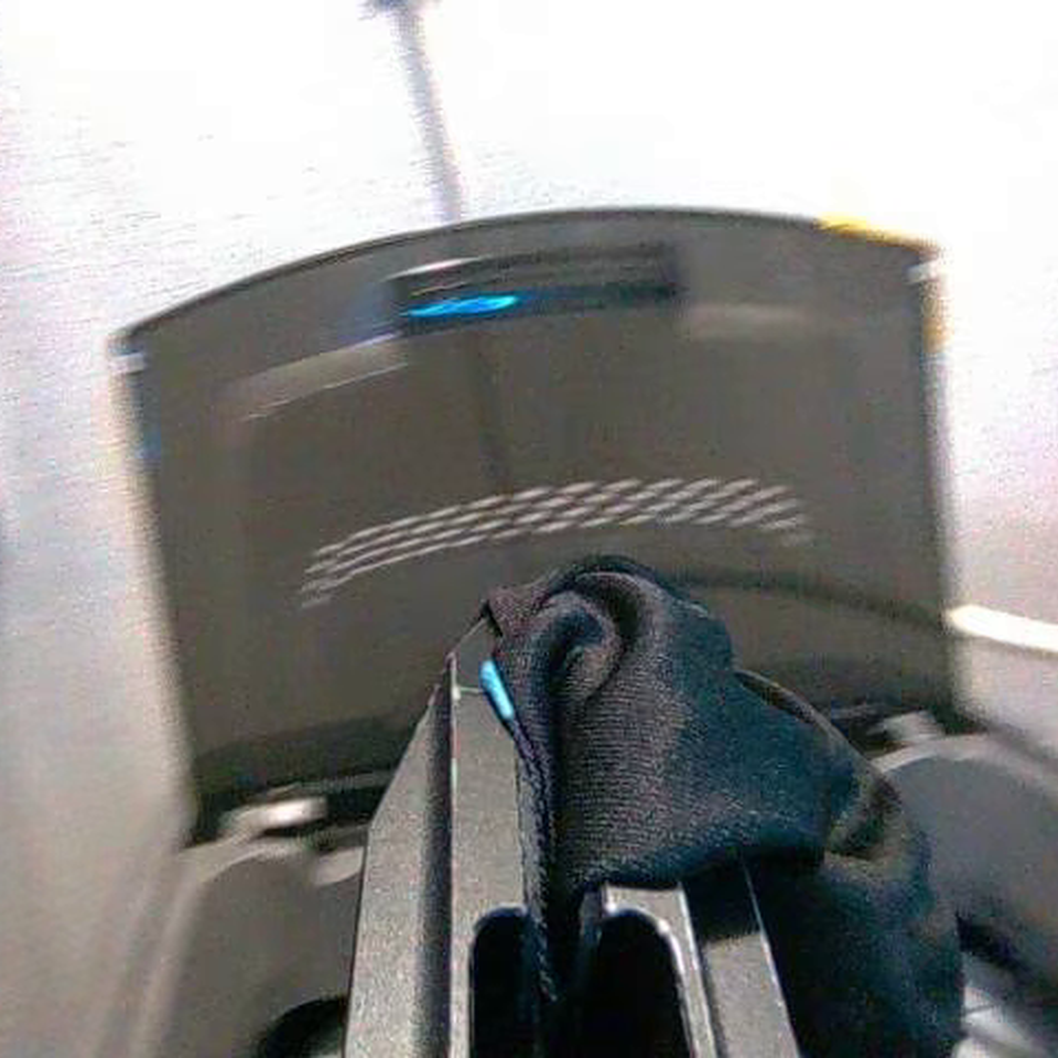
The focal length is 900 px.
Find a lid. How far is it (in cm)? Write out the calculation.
Location: (395, 428)
Endpoints: (162, 541), (929, 435)
Size in pixels = √((929 − 162)² + (541 − 435)²) = 774 px
Real size ≈ 39.4 cm
Distance from the camera = focal length × real size / size in pixels = 900 × 39.4 / 774 = 45.8 cm
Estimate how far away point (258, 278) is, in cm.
41.4
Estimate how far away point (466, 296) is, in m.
0.42
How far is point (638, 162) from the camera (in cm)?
57.6
